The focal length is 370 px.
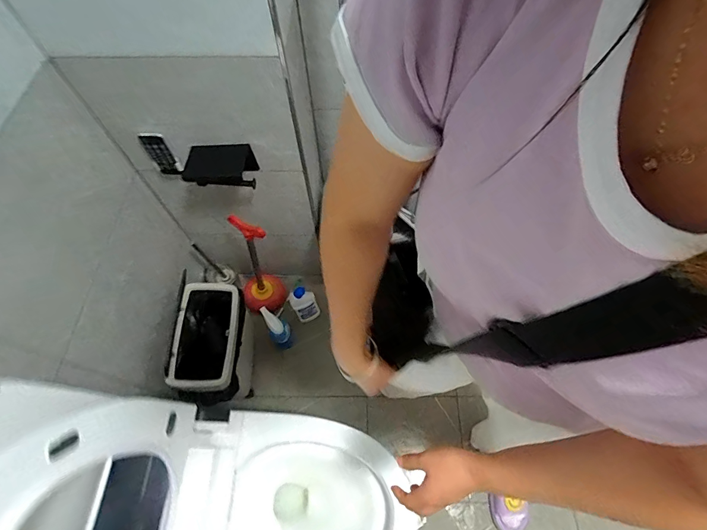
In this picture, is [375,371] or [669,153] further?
[375,371]

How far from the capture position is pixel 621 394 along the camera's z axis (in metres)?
0.202

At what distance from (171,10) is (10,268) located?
637mm

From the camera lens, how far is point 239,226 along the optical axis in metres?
1.006

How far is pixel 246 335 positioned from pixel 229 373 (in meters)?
0.279

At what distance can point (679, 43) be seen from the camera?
132 mm

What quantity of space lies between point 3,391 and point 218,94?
1.966 ft

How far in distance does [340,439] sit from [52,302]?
0.669m

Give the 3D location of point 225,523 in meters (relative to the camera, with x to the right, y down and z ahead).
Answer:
(-0.270, 0.545, 0.775)

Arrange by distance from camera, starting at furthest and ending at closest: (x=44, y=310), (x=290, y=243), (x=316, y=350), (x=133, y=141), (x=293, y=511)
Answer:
1. (x=316, y=350)
2. (x=290, y=243)
3. (x=293, y=511)
4. (x=133, y=141)
5. (x=44, y=310)

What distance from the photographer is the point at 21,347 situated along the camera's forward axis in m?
0.639

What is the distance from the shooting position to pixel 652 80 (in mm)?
140

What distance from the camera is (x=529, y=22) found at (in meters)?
0.162

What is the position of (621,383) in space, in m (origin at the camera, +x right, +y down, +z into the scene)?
(0.146, 0.065, 0.200)

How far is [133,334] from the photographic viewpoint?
0.918 metres

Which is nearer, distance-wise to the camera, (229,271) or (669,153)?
(669,153)

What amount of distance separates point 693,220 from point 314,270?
4.626ft

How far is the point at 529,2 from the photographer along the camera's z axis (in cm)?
16.0

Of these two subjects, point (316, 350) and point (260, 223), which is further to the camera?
point (316, 350)

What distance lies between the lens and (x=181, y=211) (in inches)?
42.00

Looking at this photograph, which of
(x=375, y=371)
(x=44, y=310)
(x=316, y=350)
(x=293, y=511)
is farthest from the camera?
(x=316, y=350)

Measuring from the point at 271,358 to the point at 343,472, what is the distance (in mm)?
561

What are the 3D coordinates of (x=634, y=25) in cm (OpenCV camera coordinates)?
(9.8, -8.4, 12.8)
